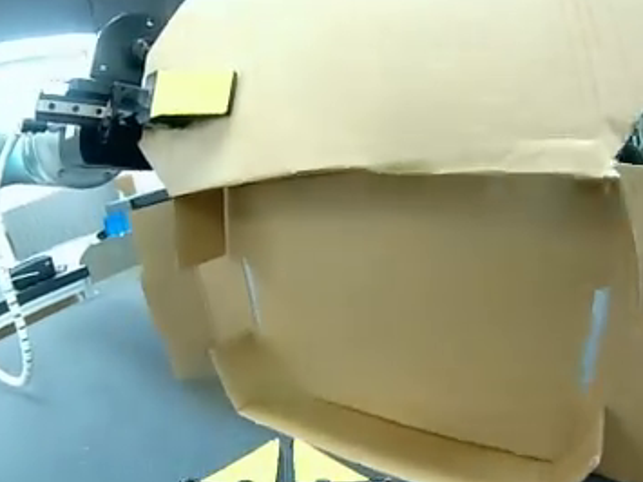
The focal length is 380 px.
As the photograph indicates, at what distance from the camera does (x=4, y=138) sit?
0.277m

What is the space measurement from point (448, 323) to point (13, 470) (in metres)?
0.283

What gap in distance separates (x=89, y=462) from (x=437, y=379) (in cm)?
21.0

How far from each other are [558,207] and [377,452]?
141 millimetres

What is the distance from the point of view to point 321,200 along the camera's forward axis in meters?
0.183

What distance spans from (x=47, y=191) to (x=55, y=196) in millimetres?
151

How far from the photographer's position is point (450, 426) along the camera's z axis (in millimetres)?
170

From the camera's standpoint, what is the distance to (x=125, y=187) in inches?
121.66

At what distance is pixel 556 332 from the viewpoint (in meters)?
0.128

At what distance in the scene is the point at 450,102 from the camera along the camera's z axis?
0.341ft

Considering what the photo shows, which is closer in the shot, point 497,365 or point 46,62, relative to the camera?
point 497,365

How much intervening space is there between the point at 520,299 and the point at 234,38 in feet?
0.546

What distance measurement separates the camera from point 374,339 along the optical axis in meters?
0.186

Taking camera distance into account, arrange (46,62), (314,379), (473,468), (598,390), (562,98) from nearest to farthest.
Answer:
(562,98) → (598,390) → (473,468) → (314,379) → (46,62)

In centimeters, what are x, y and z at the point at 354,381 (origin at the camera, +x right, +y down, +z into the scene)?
(1.9, 7.8, 20.3)

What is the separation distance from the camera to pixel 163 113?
15.9cm

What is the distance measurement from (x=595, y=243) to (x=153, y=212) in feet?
0.724

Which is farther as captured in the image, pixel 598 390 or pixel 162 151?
pixel 162 151

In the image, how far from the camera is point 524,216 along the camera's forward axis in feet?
0.419

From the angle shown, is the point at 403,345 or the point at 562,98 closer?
the point at 562,98

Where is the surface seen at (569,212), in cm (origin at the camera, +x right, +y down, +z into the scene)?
(8.9, -1.4, 11.6)

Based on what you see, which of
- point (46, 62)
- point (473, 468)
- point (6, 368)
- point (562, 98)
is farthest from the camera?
point (46, 62)

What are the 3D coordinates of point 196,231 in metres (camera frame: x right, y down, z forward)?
(-0.071, -0.007, 0.211)
